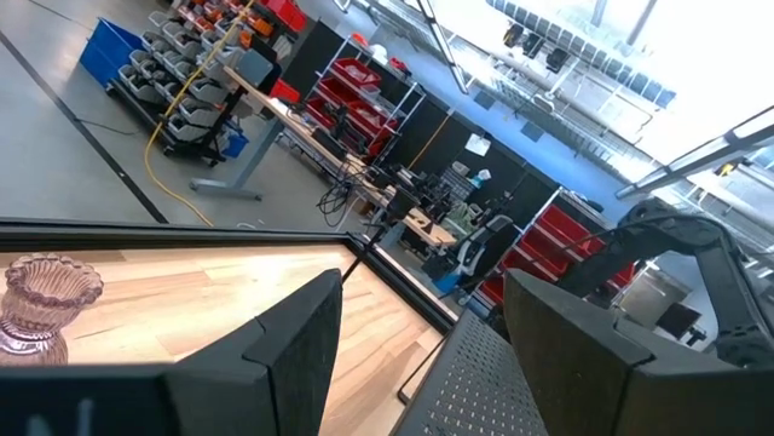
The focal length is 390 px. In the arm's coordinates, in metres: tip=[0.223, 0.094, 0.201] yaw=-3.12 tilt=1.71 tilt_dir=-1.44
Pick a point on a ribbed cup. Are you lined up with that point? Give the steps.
Ribbed cup: at (44, 308)
Going straight down, the gripper lands: below the picture
Error right in the picture ≈ -0.117 m
Error up in the picture ≈ 0.070 m
Picture right, in the arm's axes = (cos(yaw), sin(yaw)) = (cos(-3.12), sin(-3.12)) = (-1.000, -0.022)
Picture up, in the arm's axes = (-sin(yaw), cos(yaw)) = (0.022, -1.000)
Move = error right × picture right + error up × picture up = -0.117 × (-1.000, -0.022) + 0.070 × (0.022, -1.000) = (0.119, -0.067) m
New position = tip + move = (0.223, 0.094) + (0.119, -0.067) = (0.342, 0.027) m
Distance to move = √(0.119² + (-0.067)²) = 0.137 m
Lined up (within 0.02 m)? 0.137 ≥ 0.02, so no
